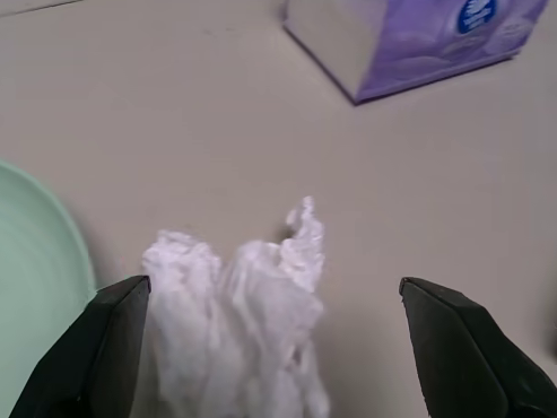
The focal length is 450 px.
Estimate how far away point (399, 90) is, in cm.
25.6
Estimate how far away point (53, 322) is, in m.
0.169
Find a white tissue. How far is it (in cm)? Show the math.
Pixel: (231, 337)
Edges: (154, 351), (311, 330)
Size in pixels = √((311 - 154)² + (351 - 330)²) = 158 px
Real size ≈ 5.8 cm
Depth = focal length × real size / size in pixels = 450 × 5.8 / 158 = 16.5 cm
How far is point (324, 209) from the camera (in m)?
0.215
